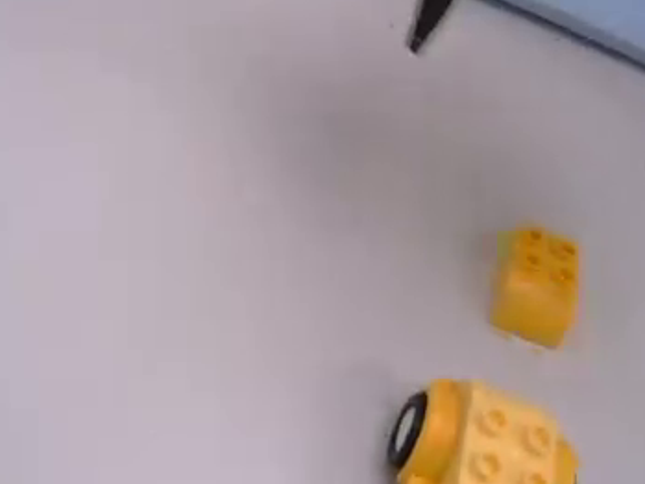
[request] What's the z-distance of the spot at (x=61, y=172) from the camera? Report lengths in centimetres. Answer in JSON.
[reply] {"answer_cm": 30.6}
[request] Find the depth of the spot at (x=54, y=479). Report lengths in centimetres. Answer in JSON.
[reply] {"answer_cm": 23.5}
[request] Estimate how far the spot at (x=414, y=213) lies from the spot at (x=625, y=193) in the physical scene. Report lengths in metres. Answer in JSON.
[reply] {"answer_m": 0.139}
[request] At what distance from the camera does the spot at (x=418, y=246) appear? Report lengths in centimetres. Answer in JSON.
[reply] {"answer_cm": 33.8}
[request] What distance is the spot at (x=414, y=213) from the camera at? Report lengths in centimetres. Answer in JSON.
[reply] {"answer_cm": 35.0}
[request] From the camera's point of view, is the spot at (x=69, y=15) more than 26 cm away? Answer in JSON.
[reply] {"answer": true}
